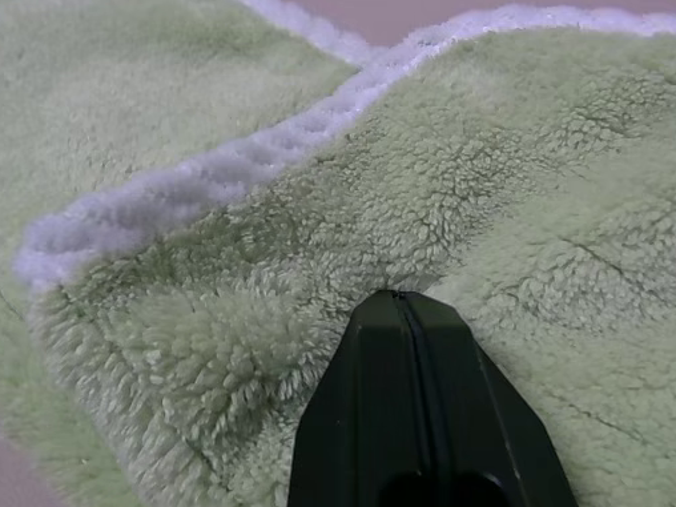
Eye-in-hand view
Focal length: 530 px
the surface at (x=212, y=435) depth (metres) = 0.073
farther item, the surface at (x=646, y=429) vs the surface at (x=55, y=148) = surface at (x=55, y=148)
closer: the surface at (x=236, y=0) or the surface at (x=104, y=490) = surface at (x=104, y=490)
